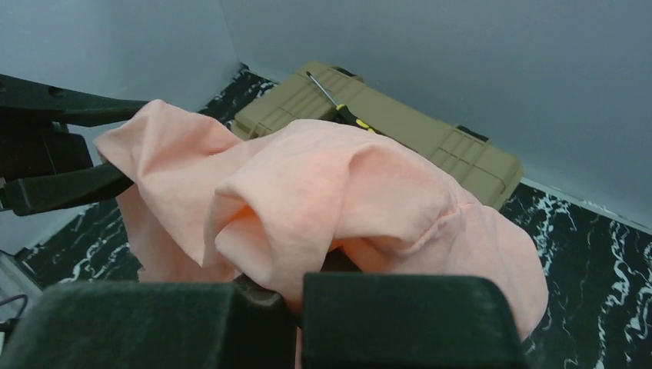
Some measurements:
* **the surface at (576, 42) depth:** 51.1 cm
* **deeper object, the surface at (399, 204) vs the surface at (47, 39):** the surface at (47, 39)
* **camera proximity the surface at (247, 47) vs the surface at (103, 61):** the surface at (103, 61)
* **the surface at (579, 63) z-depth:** 52.7 cm
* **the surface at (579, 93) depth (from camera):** 55.8 cm
